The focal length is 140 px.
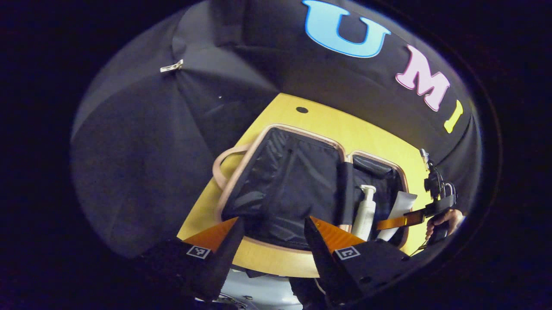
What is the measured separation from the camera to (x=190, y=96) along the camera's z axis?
441 mm

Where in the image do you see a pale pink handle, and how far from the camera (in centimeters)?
[224,165], 32.1 centimeters

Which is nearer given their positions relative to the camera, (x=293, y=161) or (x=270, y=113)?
(x=293, y=161)

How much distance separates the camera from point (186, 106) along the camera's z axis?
1.451 feet

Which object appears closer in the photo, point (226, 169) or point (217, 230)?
point (217, 230)

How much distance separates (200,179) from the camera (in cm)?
60.2

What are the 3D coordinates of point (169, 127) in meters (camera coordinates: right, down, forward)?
(-0.409, -0.130, 0.404)

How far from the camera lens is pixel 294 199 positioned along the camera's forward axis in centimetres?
25.9

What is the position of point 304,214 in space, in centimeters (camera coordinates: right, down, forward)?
(5.5, 12.4, 23.8)

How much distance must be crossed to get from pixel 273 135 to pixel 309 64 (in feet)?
1.332

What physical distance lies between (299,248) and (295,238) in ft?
0.079

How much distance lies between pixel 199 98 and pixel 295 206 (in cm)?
59.9

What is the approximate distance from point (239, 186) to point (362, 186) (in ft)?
1.081

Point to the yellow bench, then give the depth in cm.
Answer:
[371, 137], 51.5 cm

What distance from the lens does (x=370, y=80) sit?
385mm

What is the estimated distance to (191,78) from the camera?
1.292 ft

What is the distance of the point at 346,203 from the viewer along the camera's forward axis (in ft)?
0.781

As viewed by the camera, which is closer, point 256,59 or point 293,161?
point 293,161

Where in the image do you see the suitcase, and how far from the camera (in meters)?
[298,181], 0.287 meters

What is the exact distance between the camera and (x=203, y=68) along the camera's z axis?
0.408 metres
